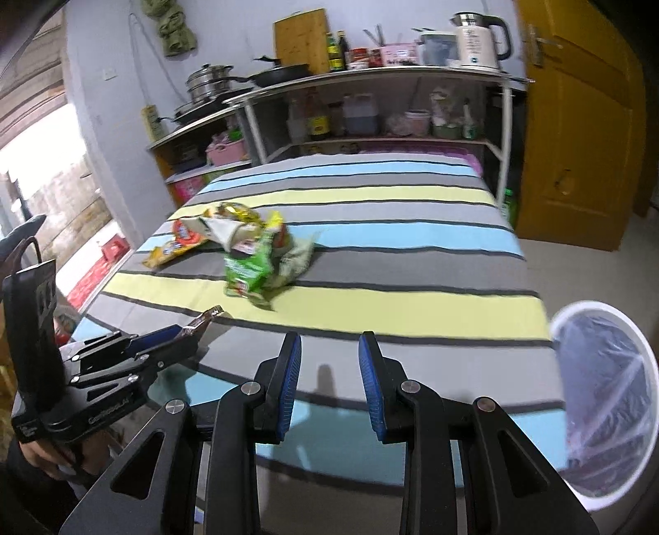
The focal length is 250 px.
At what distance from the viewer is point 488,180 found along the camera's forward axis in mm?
1011

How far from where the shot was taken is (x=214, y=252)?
1.021ft

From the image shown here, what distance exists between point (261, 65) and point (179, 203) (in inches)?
39.37

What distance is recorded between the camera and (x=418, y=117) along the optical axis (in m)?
0.940

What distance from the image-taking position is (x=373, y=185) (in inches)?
14.36

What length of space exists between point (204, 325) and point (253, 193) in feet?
1.010

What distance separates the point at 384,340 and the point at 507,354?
0.314 feet

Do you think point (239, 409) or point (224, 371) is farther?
point (224, 371)

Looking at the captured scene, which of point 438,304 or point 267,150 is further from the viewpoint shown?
point 267,150

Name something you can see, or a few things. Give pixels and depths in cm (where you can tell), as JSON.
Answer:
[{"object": "yellow door", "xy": [577, 124]}, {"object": "white bin", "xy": [577, 307]}, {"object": "sachet", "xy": [208, 317], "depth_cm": 19.7}]

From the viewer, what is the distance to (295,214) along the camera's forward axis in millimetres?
340

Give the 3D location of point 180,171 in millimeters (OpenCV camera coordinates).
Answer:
(-888, -632, 1245)

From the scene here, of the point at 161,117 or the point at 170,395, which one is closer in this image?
the point at 170,395

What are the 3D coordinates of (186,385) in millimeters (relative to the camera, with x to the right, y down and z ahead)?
(-116, 90, 172)

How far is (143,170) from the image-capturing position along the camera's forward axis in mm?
1076

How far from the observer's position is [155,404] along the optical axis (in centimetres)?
15.8

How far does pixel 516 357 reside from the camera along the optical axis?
0.455ft

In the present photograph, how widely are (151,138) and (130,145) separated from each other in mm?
141
